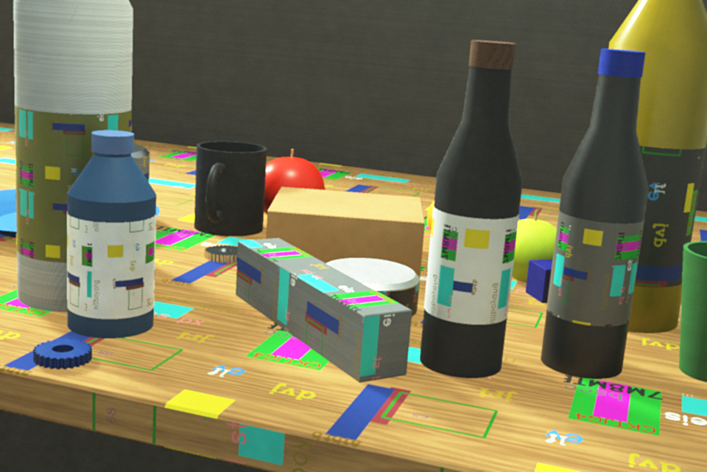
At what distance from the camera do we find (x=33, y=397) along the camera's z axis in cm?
63.2

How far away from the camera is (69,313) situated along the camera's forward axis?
714mm

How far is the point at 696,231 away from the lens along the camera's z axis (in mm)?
1208

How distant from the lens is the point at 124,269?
27.38 inches

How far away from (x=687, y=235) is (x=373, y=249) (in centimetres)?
27.7

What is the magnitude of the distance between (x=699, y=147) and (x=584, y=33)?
23.85 inches

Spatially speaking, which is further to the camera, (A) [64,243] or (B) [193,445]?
(A) [64,243]

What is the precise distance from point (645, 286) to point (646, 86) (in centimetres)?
16.3

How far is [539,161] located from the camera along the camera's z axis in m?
1.400

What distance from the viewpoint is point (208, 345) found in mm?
705

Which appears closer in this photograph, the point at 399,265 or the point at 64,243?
the point at 64,243

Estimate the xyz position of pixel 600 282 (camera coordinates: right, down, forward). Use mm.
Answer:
(173, 33, 677)

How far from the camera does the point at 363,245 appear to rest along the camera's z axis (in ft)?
2.950

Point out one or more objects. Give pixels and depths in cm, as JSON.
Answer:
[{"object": "mug", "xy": [230, 188], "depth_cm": 100.7}]

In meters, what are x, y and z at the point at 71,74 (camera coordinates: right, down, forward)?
(-0.207, -0.119, 0.710)

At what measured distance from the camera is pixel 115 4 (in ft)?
2.360

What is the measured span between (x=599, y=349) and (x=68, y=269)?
0.389m

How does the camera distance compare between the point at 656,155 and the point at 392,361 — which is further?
the point at 656,155
